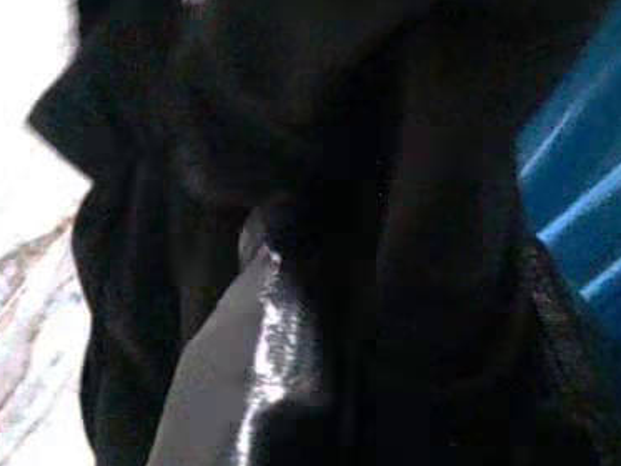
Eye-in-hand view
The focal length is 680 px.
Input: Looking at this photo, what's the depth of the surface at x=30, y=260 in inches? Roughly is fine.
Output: 31 inches.
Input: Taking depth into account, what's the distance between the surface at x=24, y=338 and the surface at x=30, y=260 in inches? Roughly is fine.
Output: 4 inches.
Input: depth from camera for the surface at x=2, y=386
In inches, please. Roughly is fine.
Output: 29 inches.
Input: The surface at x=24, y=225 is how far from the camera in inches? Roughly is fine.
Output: 31 inches.
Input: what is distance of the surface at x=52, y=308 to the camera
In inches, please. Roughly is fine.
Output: 30 inches.
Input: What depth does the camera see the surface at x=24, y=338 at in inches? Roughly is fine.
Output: 29 inches.
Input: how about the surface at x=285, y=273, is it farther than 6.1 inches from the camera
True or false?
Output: False.
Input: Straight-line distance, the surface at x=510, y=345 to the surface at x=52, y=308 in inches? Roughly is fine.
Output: 30 inches.
